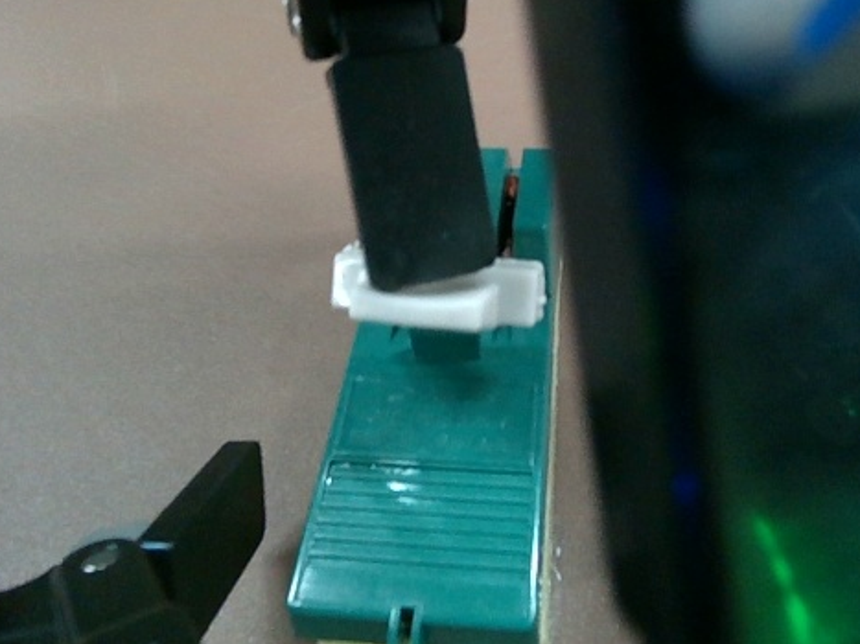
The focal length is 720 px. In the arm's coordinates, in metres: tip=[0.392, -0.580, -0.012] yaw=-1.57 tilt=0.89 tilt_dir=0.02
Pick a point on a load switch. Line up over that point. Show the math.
Load switch: at (433, 486)
Where the gripper would land: (465, 487)
Offset right in the image: about -0.002 m
Offset up in the image: about -0.017 m
Image right, in the arm's axes = (cos(yaw), sin(yaw)) = (cos(-1.57), sin(-1.57)) = (0.001, -1.000)
Image up, in the arm's axes = (-sin(yaw), cos(yaw)) = (1.000, 0.001)
Move = offset right * image right + offset up * image up = -0.002 * (0.001, -1.000) + (-0.017) * (1.000, 0.001) = (-0.017, 0.002) m
New position = tip + move = (0.392, -0.580) + (-0.017, 0.002) = (0.375, -0.578) m
Distance to move = sqrt((-0.017)^2 + 0.002^2) = 0.017 m
Lined up before the move (within 0.02 m)? 0.017 < 0.02, so yes
